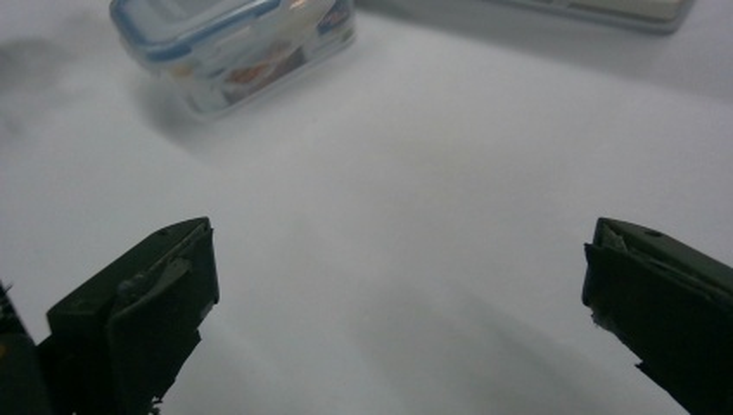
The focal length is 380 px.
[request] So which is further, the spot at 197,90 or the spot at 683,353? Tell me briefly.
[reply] The spot at 197,90, by depth.
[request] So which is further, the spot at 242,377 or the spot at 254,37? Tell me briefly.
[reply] The spot at 254,37, by depth.
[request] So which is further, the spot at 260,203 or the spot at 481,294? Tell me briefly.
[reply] The spot at 260,203, by depth.
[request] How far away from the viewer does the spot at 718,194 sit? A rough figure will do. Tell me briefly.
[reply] Its depth is about 6 inches.
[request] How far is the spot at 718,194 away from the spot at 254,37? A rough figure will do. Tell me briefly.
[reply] 8 inches
